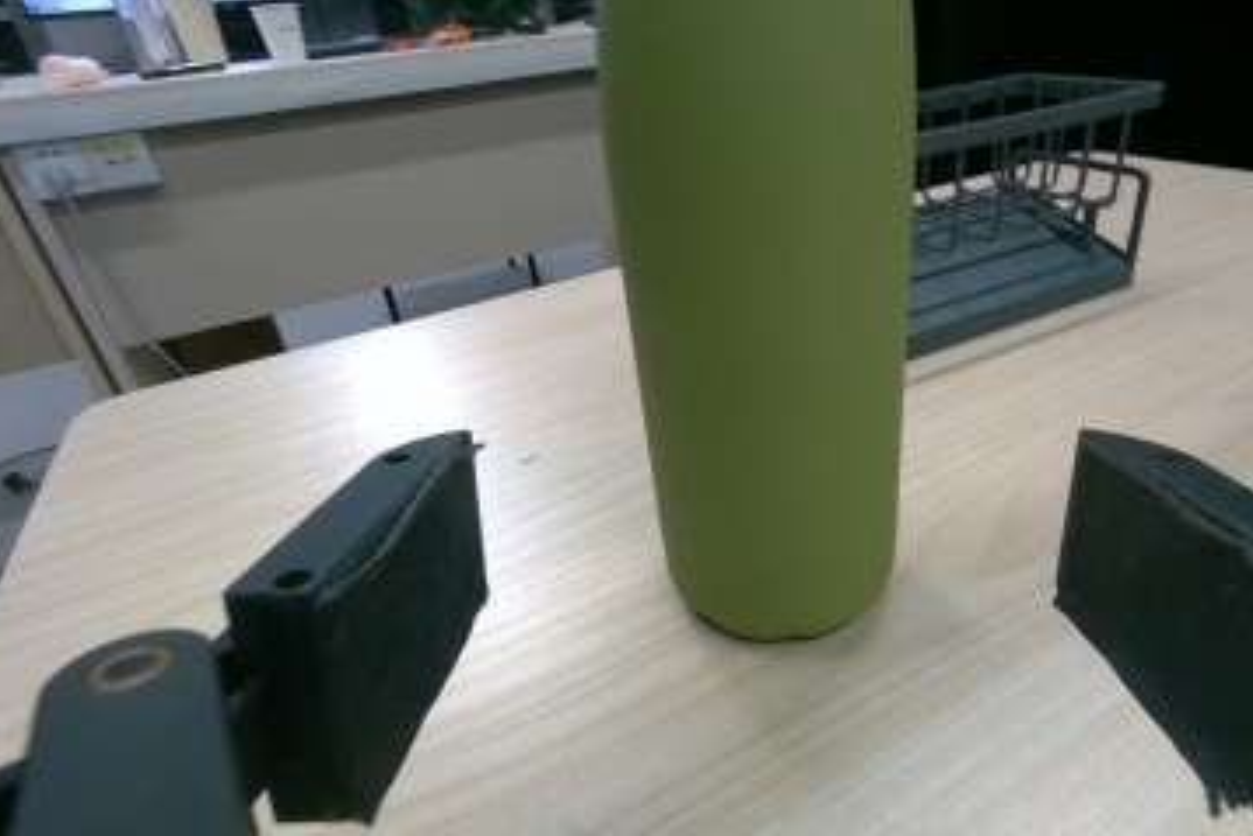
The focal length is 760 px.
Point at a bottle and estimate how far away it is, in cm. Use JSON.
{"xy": [764, 313], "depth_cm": 16.9}
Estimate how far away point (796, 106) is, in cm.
14.7
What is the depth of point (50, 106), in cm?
114.9
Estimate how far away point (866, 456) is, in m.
0.196
